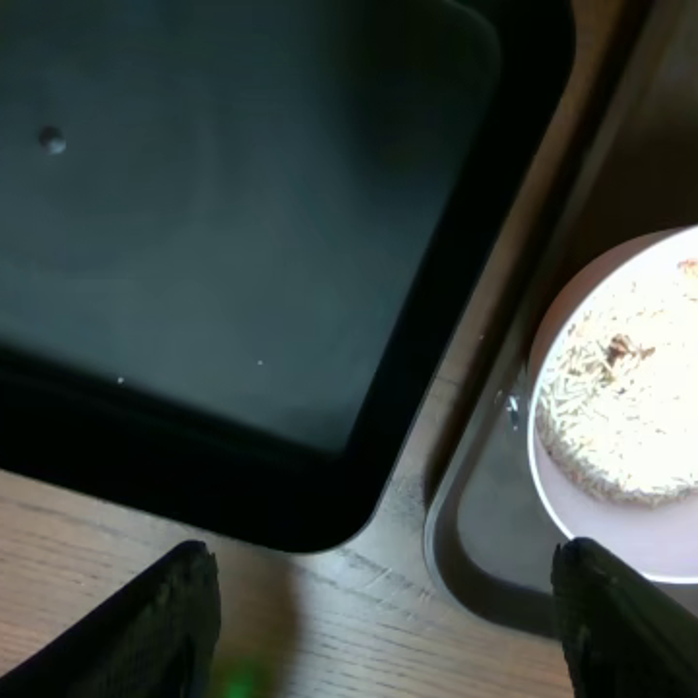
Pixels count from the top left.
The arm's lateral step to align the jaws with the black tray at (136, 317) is 8.4 cm left.
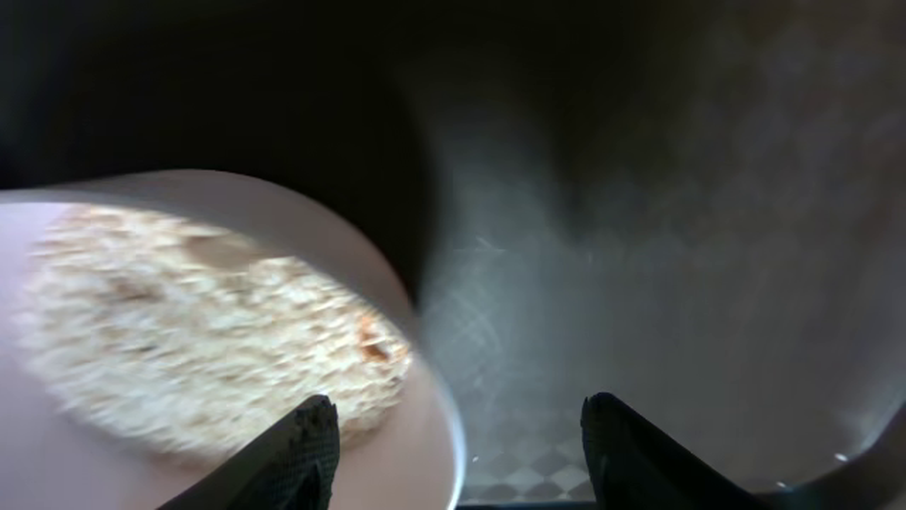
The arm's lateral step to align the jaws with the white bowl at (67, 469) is 10.4 cm left.
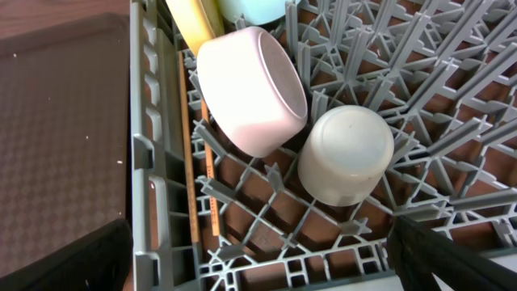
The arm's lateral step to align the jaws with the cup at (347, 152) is 6.3 cm right.
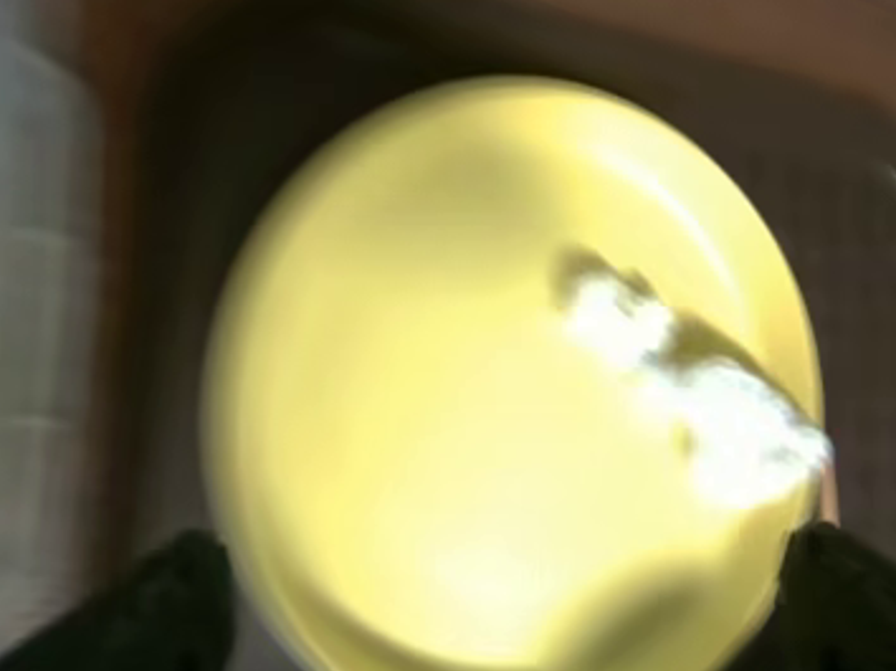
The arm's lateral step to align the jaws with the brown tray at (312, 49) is 5.4 cm left.
